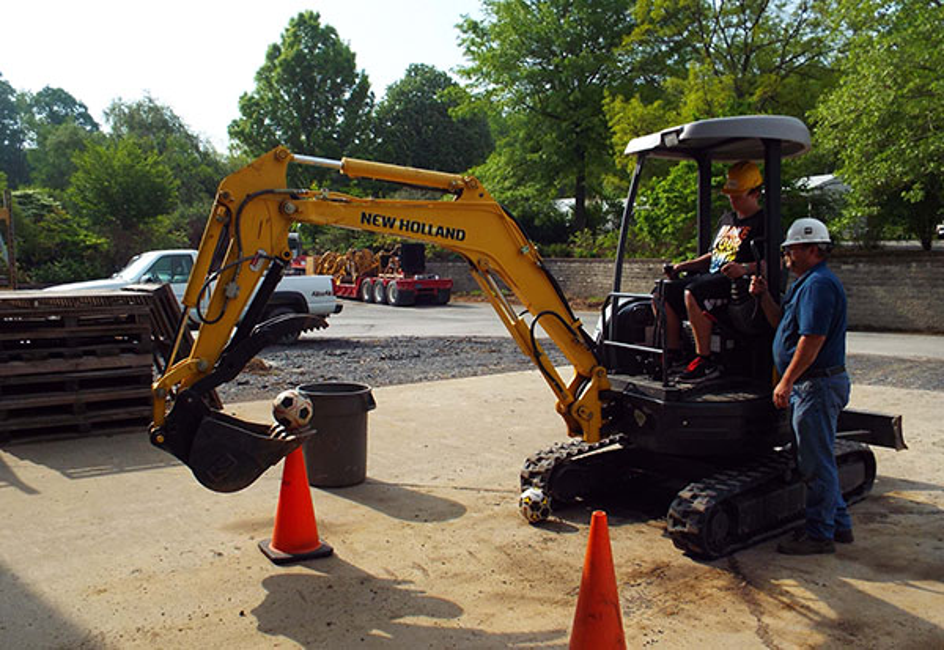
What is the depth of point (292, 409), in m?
4.848
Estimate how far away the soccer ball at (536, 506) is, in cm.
576.0
